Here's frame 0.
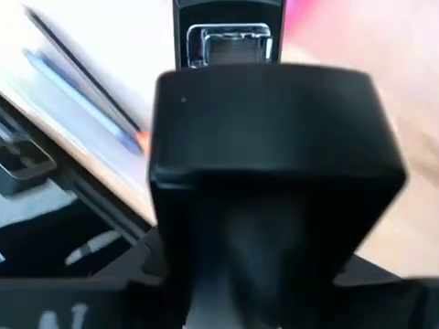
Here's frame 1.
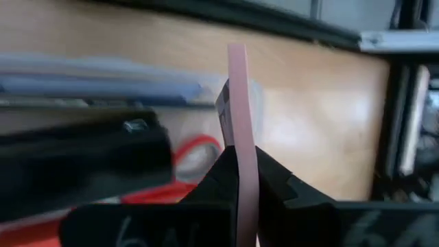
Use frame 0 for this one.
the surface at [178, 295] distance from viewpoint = 6.8 cm
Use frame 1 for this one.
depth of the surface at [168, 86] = 17.1 cm
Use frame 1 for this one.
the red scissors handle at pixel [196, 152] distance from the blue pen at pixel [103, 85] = 8.8 cm
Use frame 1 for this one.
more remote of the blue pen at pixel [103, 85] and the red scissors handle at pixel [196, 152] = The red scissors handle
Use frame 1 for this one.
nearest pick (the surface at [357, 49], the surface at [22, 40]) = The surface at [22, 40]
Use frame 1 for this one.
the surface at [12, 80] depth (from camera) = 12.2 cm
